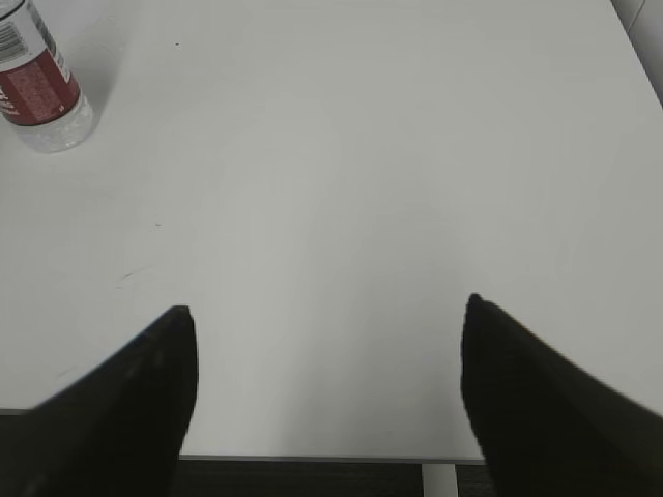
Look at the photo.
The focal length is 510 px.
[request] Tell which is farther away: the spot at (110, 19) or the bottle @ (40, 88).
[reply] spot at (110, 19)
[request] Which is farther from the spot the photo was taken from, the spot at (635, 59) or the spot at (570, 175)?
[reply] spot at (635, 59)
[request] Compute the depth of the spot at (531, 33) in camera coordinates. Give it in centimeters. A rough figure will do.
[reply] 51
